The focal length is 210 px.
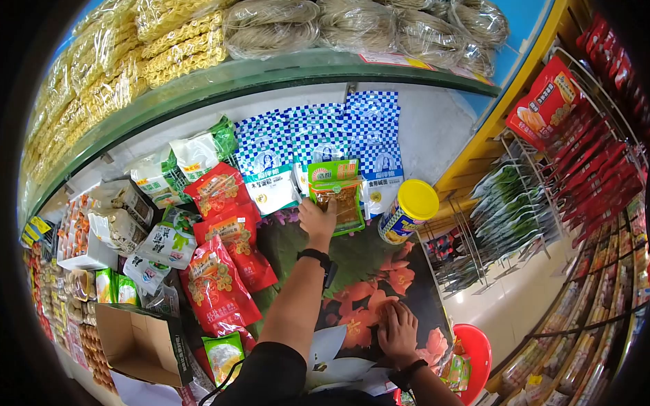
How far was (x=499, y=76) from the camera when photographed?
0.21 meters

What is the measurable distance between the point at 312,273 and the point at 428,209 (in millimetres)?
286

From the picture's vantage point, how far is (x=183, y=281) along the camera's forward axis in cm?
47.3

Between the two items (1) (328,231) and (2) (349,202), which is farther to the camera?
(2) (349,202)

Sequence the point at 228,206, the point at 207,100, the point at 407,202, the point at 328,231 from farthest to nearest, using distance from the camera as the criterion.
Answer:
1. the point at 228,206
2. the point at 328,231
3. the point at 407,202
4. the point at 207,100

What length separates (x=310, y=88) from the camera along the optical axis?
20.82 inches

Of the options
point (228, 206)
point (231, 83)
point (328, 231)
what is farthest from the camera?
point (228, 206)

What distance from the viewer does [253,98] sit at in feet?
1.67

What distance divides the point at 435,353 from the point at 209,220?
752 millimetres

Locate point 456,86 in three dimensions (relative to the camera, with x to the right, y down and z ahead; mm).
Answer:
(184, -168, 226)

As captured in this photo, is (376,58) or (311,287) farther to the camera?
(311,287)

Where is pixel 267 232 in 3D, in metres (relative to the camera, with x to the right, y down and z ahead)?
(-0.165, 0.085, 0.592)

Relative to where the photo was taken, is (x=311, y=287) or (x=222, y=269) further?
(x=222, y=269)

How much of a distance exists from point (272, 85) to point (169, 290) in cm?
53.5

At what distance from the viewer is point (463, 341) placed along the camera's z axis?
70.9cm

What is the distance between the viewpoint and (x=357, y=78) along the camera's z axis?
0.19 m

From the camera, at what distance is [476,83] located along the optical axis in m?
0.23

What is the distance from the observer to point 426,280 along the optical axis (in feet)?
1.76

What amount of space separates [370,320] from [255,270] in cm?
32.4

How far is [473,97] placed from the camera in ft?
0.95

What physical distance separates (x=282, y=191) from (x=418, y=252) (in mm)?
436

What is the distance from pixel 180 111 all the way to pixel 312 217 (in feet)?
1.35

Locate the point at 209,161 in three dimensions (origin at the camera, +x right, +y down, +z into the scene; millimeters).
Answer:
(-319, -113, 516)
